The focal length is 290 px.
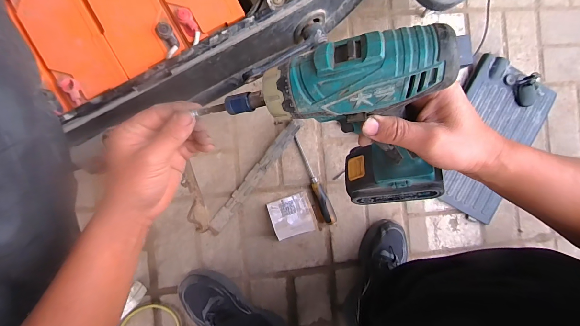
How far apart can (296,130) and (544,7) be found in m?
0.71

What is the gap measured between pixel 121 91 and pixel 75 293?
20.9 cm

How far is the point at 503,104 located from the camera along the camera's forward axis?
26.78 inches

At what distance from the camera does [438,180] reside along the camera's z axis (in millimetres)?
307

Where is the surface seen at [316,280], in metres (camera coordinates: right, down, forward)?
(0.064, 0.278, 0.677)

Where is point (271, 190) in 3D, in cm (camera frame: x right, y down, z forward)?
(-4.2, 6.4, 67.4)

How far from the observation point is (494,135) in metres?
0.24

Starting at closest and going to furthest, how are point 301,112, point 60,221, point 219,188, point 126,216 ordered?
point 301,112, point 126,216, point 60,221, point 219,188

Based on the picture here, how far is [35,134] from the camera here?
284mm

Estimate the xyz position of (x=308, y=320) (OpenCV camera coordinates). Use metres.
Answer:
(0.043, 0.372, 0.677)

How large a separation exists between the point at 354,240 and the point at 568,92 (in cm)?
67.8

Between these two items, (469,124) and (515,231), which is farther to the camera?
(515,231)

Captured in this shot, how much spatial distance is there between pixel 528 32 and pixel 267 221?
804 millimetres

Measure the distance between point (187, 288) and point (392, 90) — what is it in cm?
58.8

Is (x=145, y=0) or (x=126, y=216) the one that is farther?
(x=145, y=0)

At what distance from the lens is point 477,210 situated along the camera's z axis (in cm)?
69.2

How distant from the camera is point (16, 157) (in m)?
0.26

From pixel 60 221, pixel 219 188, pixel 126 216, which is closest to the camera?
pixel 126 216

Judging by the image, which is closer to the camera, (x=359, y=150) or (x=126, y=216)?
(x=126, y=216)

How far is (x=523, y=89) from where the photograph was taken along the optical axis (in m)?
0.67

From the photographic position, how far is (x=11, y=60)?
0.28m

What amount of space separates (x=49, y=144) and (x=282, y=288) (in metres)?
0.53

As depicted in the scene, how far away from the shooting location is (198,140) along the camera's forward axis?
0.30 metres
